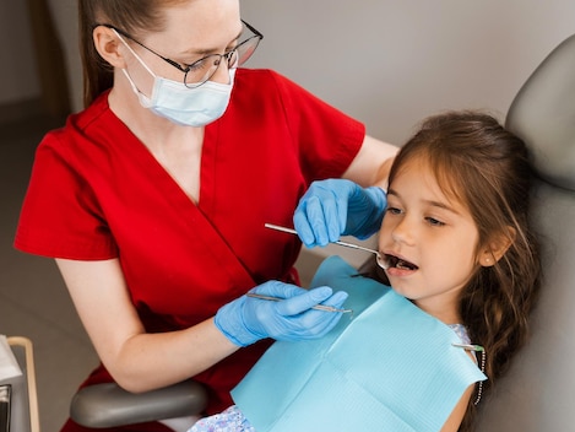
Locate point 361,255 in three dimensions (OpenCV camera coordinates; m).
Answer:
(0.25, 0.13, 2.74)

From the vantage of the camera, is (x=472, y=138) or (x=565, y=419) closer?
(x=565, y=419)

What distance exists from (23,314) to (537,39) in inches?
78.1

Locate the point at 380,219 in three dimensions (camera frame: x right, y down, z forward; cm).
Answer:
(18, 1, 156)

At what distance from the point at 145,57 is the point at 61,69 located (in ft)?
11.5

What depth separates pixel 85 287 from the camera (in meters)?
1.39

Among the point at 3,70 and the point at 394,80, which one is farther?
the point at 3,70

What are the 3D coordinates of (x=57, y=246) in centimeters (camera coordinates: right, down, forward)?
(-38, 5, 136)

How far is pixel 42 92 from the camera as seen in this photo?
4.74 m

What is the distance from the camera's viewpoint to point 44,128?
454 centimetres

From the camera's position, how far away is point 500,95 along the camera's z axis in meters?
2.07

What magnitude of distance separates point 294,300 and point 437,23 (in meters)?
1.20

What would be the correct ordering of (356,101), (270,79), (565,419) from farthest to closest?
(356,101) > (270,79) > (565,419)

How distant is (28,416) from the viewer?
1322 millimetres

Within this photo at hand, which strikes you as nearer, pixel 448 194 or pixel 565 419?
pixel 565 419

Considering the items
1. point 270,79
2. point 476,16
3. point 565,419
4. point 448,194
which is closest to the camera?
point 565,419

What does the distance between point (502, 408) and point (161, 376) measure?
0.56 metres

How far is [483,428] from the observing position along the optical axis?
3.87 feet

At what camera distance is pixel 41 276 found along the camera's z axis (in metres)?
3.15

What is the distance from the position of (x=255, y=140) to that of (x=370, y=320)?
1.35 ft

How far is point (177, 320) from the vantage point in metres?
1.52

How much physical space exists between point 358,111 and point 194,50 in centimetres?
132

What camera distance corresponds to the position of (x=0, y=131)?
458cm
